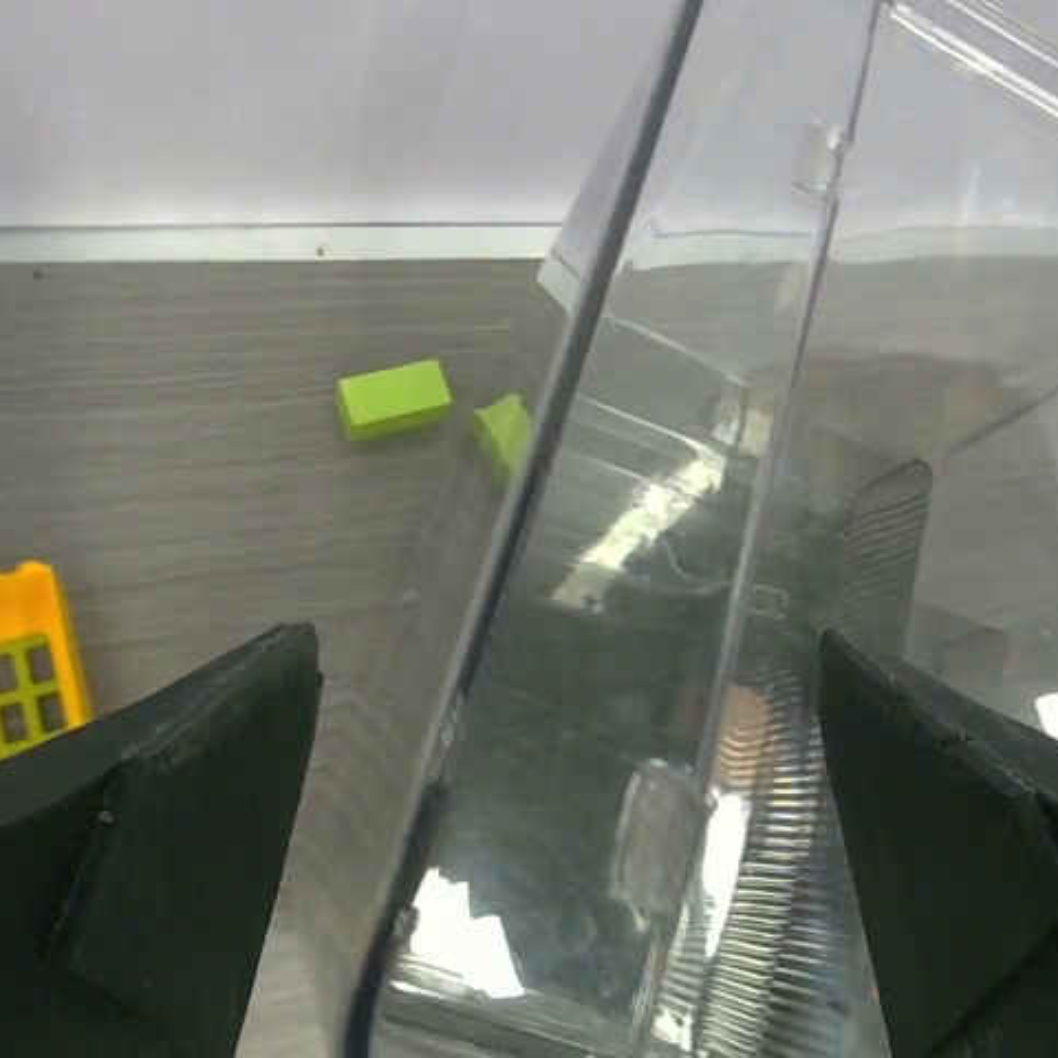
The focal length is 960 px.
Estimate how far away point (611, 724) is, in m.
0.138
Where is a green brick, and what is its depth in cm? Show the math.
Location: (395, 397)
Opposite edges: (339, 412), (449, 387)
Size in the image = √((449 - 339)² + (412 - 387)²) = 113 px
Real size ≈ 5.5 cm
Distance = focal length · real size / size in the image = 960 · 5.5 / 113 = 46.7 cm
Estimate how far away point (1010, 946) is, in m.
0.082
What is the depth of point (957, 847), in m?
0.094
